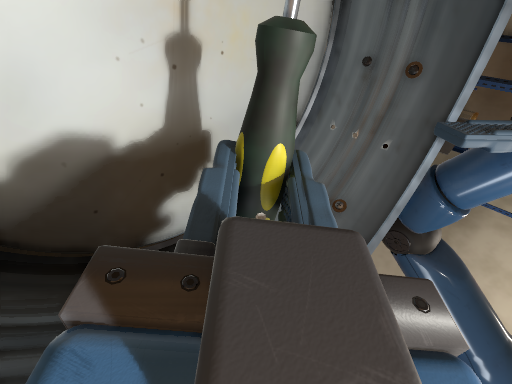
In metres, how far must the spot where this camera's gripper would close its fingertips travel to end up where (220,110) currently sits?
0.092

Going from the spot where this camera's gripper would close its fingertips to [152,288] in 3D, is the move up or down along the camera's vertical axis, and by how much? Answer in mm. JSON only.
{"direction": "down", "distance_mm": 38}

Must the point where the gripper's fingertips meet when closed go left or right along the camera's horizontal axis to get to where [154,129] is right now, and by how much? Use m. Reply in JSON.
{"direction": "left", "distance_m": 0.075}

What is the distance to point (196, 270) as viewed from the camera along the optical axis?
0.070m

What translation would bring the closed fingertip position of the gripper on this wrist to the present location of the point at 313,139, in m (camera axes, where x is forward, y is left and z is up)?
(0.141, -0.061, 0.043)

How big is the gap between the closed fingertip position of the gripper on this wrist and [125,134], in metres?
0.095

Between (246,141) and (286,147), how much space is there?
0.019 meters

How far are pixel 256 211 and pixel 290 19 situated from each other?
87mm

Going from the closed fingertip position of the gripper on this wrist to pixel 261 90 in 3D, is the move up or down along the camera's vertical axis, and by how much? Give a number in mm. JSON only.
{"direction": "up", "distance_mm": 29}

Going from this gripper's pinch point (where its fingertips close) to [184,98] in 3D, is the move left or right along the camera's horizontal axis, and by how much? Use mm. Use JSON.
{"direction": "left", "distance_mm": 55}

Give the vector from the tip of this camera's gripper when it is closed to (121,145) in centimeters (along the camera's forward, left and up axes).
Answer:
(2.5, 9.3, 1.6)

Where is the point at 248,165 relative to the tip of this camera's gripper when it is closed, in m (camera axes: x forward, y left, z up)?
(-0.026, 0.006, -0.002)

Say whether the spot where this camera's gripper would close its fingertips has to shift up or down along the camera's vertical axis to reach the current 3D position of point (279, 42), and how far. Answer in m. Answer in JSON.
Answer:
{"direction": "up", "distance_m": 0.043}

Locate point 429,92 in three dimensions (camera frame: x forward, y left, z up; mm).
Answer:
(230, -148, 85)

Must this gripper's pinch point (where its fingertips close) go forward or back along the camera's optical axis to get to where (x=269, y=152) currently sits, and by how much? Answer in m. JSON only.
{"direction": "back", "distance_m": 0.031}

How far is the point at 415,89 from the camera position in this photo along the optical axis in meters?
0.237

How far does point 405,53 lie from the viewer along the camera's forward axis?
0.236m

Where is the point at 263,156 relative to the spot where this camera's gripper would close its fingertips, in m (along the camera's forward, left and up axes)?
(-0.030, -0.001, 0.001)

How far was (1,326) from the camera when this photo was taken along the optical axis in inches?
4.90
